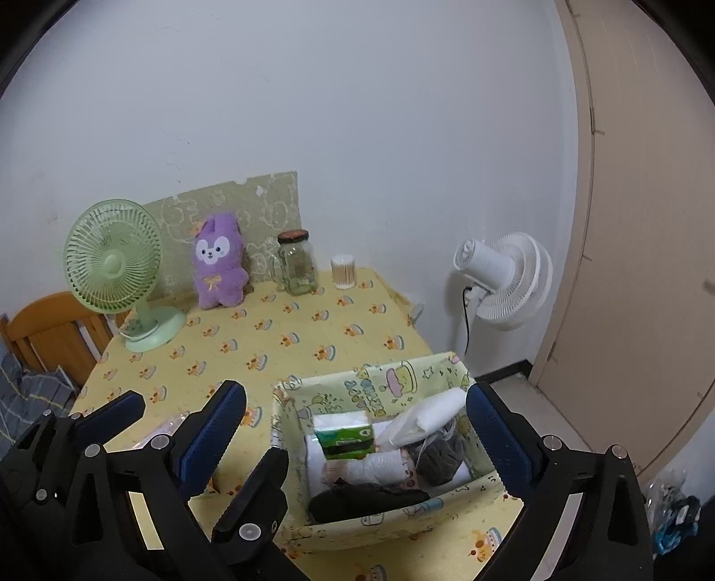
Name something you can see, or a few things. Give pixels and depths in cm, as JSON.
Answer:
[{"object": "green tissue pack", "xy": [346, 435], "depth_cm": 23.3}, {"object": "folded white towel", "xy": [425, 415], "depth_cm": 21.0}, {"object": "grey cloth", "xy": [439, 456], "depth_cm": 22.7}, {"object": "dark cloth", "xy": [366, 496], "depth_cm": 19.0}, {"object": "purple plush", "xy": [218, 267], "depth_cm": 56.2}, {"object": "yellow cartoon-print fabric basket", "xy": [370, 389], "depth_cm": 27.6}]

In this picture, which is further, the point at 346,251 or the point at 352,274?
the point at 346,251

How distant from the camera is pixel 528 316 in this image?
599 mm

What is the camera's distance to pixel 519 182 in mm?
738

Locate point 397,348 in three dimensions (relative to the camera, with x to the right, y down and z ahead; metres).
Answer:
(0.069, 0.069, 0.447)

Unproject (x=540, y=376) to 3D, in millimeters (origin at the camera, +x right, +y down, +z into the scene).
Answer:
(941, 356, 1133)

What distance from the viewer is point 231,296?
58.9 cm

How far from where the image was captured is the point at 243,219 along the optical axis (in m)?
0.622

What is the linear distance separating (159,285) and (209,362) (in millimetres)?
389

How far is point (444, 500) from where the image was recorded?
0.146 meters

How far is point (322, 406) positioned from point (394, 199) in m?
0.586

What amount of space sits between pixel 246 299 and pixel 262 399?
33.4 cm

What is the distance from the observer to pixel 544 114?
620mm

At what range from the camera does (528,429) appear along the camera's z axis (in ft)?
0.235

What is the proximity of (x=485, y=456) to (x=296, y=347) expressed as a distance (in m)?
0.344

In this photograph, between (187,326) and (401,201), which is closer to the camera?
(187,326)

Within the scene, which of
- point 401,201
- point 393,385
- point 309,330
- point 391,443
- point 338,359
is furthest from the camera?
point 401,201

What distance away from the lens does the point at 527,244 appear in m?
0.625
